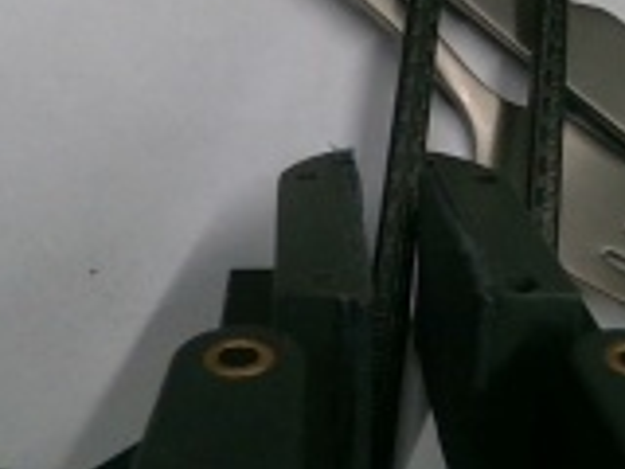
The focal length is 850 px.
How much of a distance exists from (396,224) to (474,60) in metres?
0.044

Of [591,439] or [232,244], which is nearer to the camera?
[591,439]

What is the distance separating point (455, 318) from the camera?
0.081m

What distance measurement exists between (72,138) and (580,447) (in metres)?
0.082

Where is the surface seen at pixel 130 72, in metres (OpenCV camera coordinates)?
(-0.027, -0.024, 0.125)

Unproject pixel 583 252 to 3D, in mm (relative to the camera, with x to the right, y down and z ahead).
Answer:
(36, 2, 113)

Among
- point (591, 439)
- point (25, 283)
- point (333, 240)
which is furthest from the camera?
point (25, 283)

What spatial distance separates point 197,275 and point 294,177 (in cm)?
2.1

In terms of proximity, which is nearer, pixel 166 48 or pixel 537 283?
pixel 537 283

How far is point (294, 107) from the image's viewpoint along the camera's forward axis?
12.6 cm

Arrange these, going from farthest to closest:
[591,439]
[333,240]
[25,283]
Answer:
[25,283], [333,240], [591,439]

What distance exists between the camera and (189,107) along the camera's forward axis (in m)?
0.124

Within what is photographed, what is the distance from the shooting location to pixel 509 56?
0.437ft

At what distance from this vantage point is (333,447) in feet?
0.253

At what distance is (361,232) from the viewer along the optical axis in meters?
0.085

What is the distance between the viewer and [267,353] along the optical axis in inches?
2.73

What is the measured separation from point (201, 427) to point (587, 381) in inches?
1.15

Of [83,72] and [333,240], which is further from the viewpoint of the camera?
[83,72]

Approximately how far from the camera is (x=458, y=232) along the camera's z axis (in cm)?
8.3

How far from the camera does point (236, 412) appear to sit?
0.063 m

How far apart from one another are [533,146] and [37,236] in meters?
0.069

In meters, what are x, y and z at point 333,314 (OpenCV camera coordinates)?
(0.002, 0.007, 0.075)
